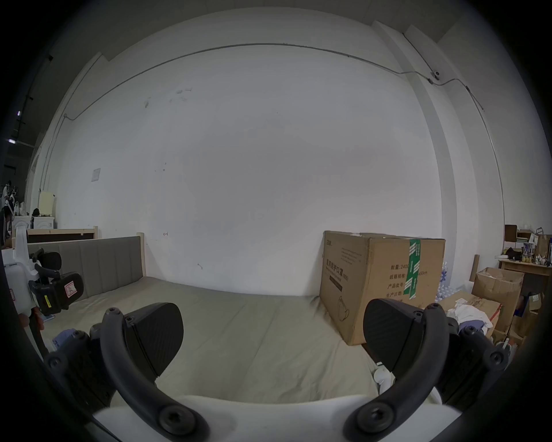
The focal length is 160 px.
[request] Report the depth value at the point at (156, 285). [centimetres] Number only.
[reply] 97.9
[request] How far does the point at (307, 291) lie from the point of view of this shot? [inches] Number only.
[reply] 45.4
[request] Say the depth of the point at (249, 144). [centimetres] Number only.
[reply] 117.1
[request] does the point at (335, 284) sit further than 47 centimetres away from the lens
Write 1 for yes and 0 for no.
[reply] 1
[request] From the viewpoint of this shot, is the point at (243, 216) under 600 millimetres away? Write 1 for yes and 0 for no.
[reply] 0
